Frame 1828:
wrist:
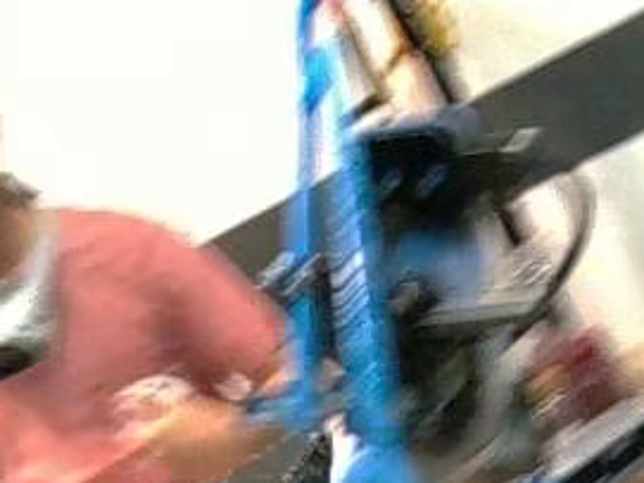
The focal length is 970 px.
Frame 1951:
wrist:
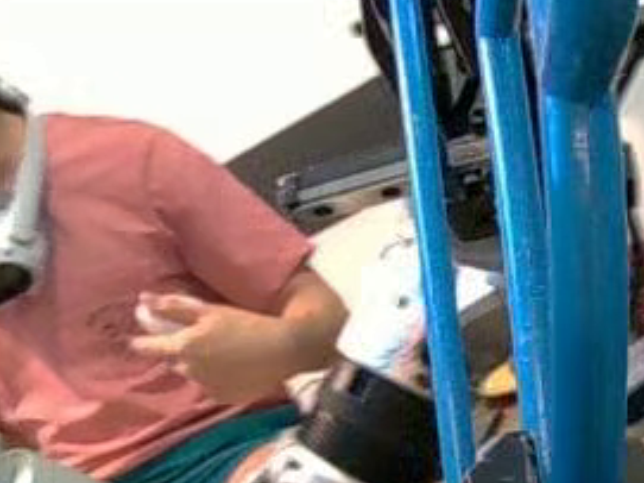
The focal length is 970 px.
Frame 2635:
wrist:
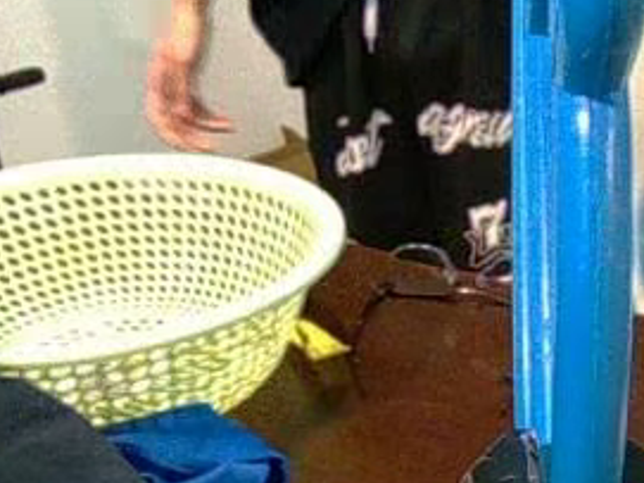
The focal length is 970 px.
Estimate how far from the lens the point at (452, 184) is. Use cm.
approx. 88.7 centimetres

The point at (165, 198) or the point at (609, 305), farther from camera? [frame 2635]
the point at (165, 198)

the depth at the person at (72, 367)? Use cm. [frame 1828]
approx. 109.0 centimetres

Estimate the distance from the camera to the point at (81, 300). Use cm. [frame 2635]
approx. 69.4 centimetres

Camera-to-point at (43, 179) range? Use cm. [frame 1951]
approx. 101.6 centimetres

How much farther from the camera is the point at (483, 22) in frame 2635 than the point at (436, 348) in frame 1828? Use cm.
55.5 centimetres

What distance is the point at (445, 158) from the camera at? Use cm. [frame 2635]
approx. 88.5 centimetres

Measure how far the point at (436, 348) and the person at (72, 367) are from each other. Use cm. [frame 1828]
approx. 85.8 centimetres

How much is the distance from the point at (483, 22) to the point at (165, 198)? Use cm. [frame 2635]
approx. 33.8 centimetres

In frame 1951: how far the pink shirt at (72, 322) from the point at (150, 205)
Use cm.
approx. 14.3 centimetres

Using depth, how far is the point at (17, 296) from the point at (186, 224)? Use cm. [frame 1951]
approx. 18.1 centimetres

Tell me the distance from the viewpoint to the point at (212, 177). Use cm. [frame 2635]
approx. 68.9 centimetres

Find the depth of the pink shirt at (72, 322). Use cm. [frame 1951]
approx. 101.5 centimetres

